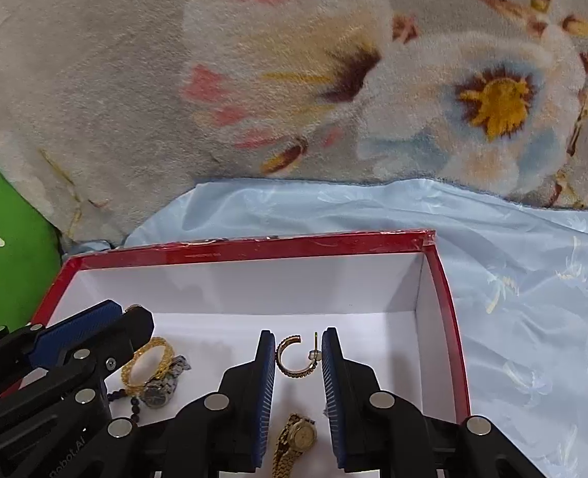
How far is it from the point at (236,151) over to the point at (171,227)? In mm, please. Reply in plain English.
The straight-line distance between the point at (236,151) and the point at (171,227) is 125 millimetres.
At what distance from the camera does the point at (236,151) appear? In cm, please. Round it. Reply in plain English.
From where the picture was taken, the point at (236,151) is about 29 centimetres away.
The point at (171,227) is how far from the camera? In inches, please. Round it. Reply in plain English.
Along the camera's viewing axis, the point at (171,227) is 14 inches out.
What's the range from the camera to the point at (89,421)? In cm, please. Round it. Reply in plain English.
The depth of the point at (89,421) is 6 centimetres.
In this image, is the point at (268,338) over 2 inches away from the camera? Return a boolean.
True
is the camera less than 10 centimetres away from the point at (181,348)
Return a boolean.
False
